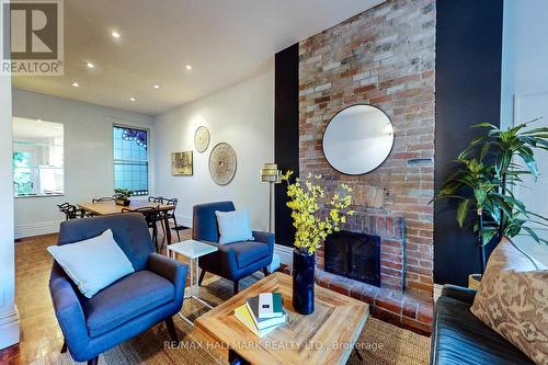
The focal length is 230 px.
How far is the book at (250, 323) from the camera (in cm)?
129.4
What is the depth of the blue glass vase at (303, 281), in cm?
141.2
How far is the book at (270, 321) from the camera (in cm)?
129.9
